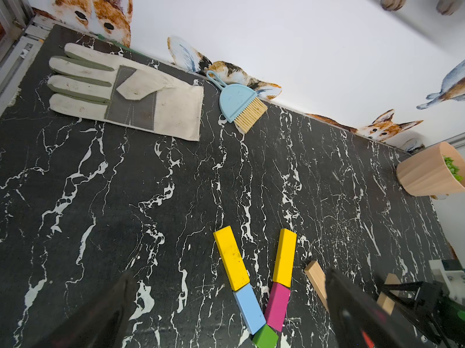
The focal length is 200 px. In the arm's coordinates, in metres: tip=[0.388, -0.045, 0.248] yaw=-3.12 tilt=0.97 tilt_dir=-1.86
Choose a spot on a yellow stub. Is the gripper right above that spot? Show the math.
Yellow stub: pixel (229, 250)
Spot straight below the gripper: (168, 270)
Offset right in the image: about 0.090 m
Offset up in the image: about 0.026 m
Image right, in the arm's axes = (cos(yaw), sin(yaw)) = (cos(-3.12), sin(-3.12)) = (-1.000, -0.022)
Image up, in the arm's axes = (-sin(yaw), cos(yaw)) = (0.022, -1.000)
Move = offset right * image right + offset up * image up = 0.090 * (-1.000, -0.022) + 0.026 * (0.022, -1.000) = (-0.089, -0.028) m
New position = tip + move = (0.388, -0.045) + (-0.089, -0.028) = (0.299, -0.073) m
Length of the move = sqrt((-0.089)^2 + (-0.028)^2) = 0.093 m
Lined up (within 0.02 m)? 0.093 >= 0.02, so no
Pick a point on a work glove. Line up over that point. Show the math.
Work glove: pixel (107, 88)
Spot straight below the gripper: (168, 270)
Offset right in the image: about -0.138 m
Offset up in the image: about 0.269 m
Image right, in the arm's axes = (cos(yaw), sin(yaw)) = (cos(-3.12), sin(-3.12)) = (-1.000, -0.022)
Image up, in the arm's axes = (-sin(yaw), cos(yaw)) = (0.022, -1.000)
Move = offset right * image right + offset up * image up = -0.138 * (-1.000, -0.022) + 0.269 * (0.022, -1.000) = (0.144, -0.266) m
New position = tip + move = (0.388, -0.045) + (0.144, -0.266) = (0.532, -0.311) m
Length of the move = sqrt(0.144^2 + (-0.266)^2) = 0.302 m
Already lined up (within 0.02 m)? 0.302 >= 0.02, so no
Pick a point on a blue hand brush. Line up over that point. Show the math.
Blue hand brush: pixel (242, 108)
Spot straight below the gripper: (168, 270)
Offset right in the image: about 0.123 m
Offset up in the image: about 0.313 m
Image right, in the arm's axes = (cos(yaw), sin(yaw)) = (cos(-3.12), sin(-3.12)) = (-1.000, -0.022)
Image up, in the arm's axes = (-sin(yaw), cos(yaw)) = (0.022, -1.000)
Move = offset right * image right + offset up * image up = 0.123 * (-1.000, -0.022) + 0.313 * (0.022, -1.000) = (-0.116, -0.316) m
New position = tip + move = (0.388, -0.045) + (-0.116, -0.316) = (0.272, -0.361) m
Length of the move = sqrt((-0.116)^2 + (-0.316)^2) = 0.337 m
Already lined up (within 0.02 m)? 0.337 >= 0.02, so no
